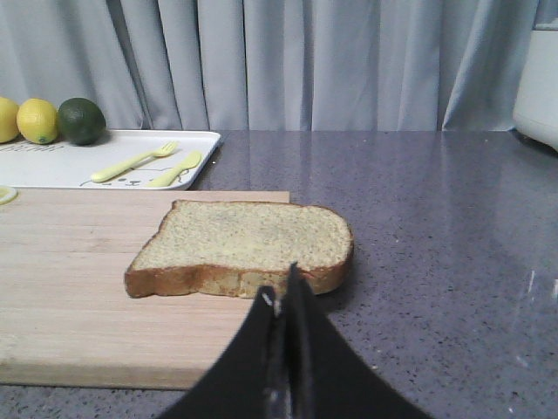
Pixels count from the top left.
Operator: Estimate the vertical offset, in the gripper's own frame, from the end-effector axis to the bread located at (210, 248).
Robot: 0.060 m down
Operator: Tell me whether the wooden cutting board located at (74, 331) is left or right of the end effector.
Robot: left
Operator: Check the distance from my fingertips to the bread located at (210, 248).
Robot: approx. 0.175 m
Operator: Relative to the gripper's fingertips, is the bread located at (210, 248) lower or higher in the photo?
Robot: higher
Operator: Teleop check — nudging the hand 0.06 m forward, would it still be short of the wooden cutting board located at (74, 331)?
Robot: yes
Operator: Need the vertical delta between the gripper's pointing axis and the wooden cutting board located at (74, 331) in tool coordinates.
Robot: 0.079 m down
